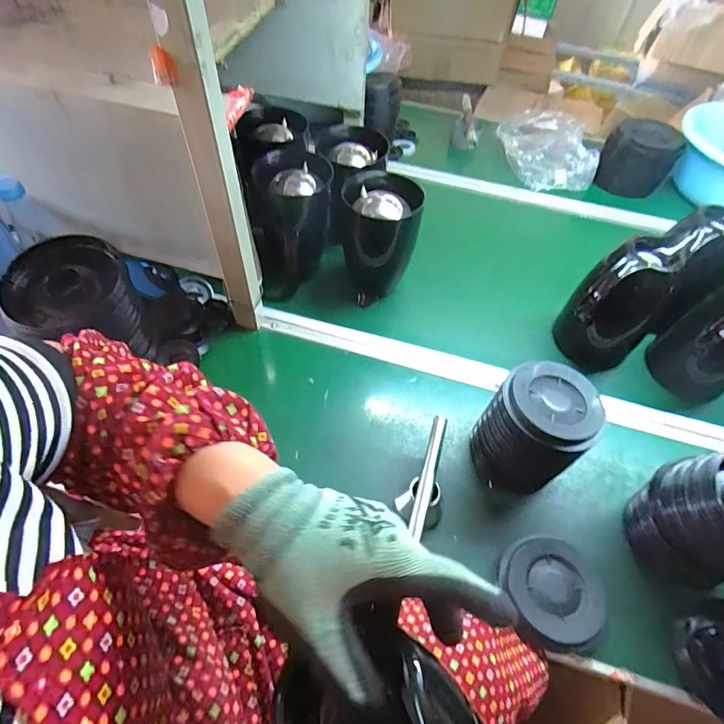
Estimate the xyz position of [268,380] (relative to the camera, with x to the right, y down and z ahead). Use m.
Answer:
(-0.145, 0.029, 0.681)

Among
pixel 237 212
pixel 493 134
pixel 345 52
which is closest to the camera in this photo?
pixel 237 212

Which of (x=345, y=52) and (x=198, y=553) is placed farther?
(x=345, y=52)

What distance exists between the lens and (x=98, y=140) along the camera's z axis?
592 mm

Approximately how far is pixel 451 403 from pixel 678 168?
2.812ft

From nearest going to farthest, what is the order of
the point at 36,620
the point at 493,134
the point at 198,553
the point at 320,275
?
the point at 36,620 → the point at 198,553 → the point at 320,275 → the point at 493,134

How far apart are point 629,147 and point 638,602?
96.8cm

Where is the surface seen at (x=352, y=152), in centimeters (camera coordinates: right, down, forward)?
(-1.8, -37.3, 77.5)

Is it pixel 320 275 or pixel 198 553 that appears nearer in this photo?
pixel 198 553

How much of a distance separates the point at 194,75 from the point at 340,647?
19.87 inches

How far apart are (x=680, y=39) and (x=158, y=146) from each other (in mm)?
2641

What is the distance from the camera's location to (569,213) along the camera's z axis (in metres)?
1.038

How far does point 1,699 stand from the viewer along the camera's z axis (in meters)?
0.183

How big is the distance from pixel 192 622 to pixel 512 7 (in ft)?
6.296

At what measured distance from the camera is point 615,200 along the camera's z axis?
3.603 feet

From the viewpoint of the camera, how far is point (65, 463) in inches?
11.54

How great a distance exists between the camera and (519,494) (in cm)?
60.0

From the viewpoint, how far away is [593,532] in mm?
579

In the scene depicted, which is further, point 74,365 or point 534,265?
point 534,265

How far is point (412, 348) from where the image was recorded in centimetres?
74.3

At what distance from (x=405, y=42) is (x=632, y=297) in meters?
1.335

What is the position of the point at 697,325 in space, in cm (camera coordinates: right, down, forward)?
(52.0, -5.7, 67.6)

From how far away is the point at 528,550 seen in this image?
528 mm
